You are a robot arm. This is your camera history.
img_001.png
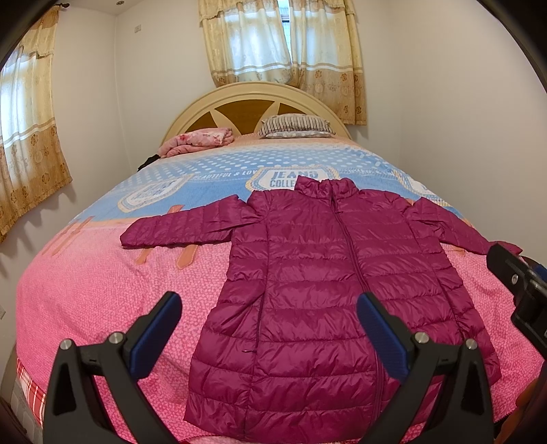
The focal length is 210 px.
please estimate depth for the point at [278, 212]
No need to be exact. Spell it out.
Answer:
Forty-eight centimetres.
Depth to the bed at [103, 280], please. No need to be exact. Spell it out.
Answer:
Thirty-four centimetres.
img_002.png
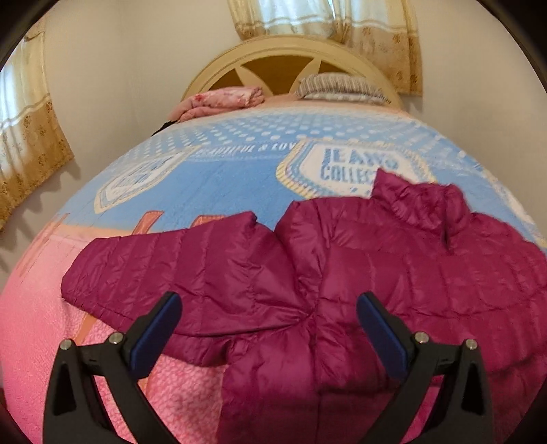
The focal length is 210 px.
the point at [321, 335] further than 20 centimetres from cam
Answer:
No.
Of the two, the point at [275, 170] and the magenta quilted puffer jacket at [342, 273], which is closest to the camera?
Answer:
The magenta quilted puffer jacket at [342, 273].
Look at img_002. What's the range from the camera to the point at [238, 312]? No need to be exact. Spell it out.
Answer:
Sixteen centimetres.
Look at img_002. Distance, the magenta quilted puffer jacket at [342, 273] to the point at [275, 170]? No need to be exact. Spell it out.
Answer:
Twenty-seven centimetres.
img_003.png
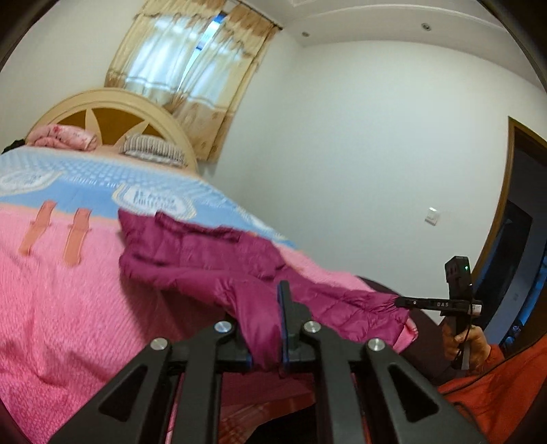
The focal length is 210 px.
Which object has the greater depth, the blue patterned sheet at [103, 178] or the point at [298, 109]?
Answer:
The point at [298, 109].
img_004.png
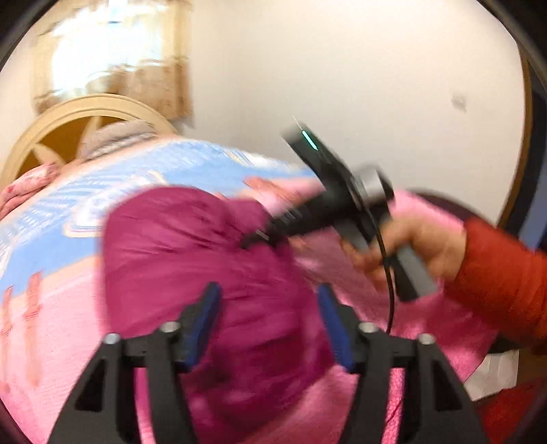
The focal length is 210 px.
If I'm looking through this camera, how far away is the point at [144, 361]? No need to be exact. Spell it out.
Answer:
Six centimetres.
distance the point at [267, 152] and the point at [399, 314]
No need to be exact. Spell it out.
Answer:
One hundred eighty-nine centimetres.
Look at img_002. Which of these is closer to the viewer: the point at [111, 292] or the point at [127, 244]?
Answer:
The point at [111, 292].
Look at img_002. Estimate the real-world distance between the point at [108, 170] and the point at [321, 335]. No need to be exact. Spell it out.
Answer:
Ninety-six centimetres.
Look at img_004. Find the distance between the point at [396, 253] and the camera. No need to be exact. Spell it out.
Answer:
Seventeen centimetres.
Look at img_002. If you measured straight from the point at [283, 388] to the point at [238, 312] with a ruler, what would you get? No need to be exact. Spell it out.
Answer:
Seven centimetres.
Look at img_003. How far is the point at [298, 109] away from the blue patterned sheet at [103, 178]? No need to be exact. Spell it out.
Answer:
Two hundred seven centimetres.
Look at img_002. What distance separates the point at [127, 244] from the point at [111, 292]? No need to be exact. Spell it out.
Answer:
Eight centimetres.
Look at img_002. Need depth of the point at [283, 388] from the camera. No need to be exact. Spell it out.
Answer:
Eleven centimetres.
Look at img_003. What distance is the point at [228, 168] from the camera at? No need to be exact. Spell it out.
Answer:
Two hundred thirty-four centimetres.
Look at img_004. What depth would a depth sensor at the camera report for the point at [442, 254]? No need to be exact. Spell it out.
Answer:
Fifteen centimetres.
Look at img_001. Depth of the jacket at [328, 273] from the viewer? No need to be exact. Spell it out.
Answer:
Thirty-two centimetres.
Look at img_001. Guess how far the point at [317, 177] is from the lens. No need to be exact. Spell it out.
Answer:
Seventy-three centimetres.
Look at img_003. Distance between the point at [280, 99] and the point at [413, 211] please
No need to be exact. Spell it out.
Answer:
Two hundred six centimetres.
